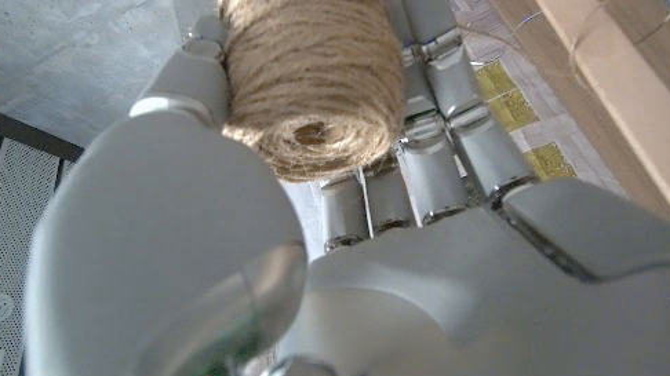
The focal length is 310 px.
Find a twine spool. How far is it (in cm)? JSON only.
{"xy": [312, 47], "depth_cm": 8.4}
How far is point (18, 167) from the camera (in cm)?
108.0
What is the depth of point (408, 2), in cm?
11.1
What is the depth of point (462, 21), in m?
0.72
